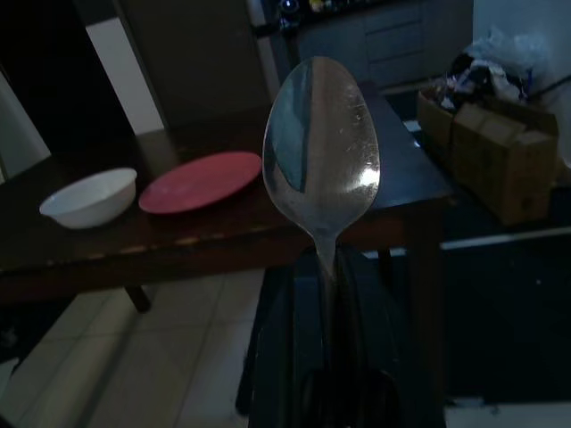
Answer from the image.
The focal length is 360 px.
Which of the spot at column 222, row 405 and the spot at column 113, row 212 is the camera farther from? It would be the spot at column 222, row 405.
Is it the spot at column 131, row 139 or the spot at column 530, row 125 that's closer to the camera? I'd say the spot at column 131, row 139.
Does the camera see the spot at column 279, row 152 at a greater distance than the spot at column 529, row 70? No.
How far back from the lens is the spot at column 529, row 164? Looks like 118 centimetres.
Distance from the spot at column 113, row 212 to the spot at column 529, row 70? Close to 157 centimetres.
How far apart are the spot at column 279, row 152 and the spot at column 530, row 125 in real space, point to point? Straight line: 140 centimetres.
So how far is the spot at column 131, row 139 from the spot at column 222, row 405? I get 78 centimetres.
